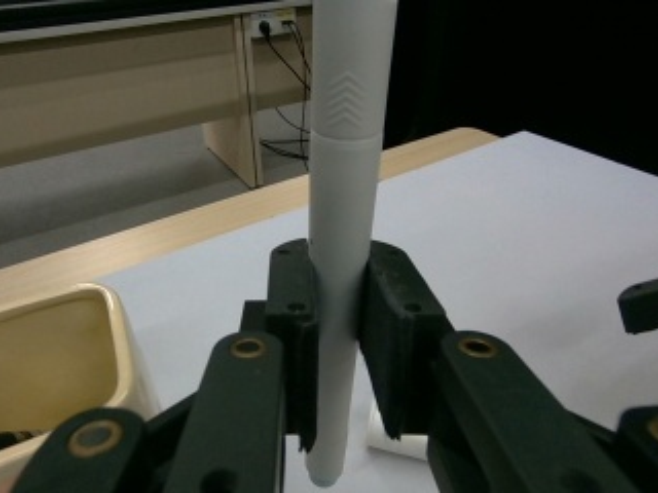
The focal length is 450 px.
distance from camera to the white pen at <342, 237>:
0.091 m
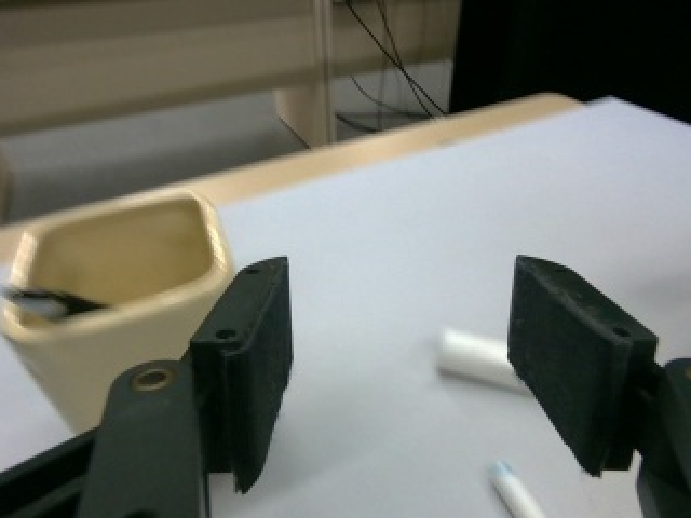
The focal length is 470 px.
distance from camera to the spot at pixel <629, 130>:
0.546 m
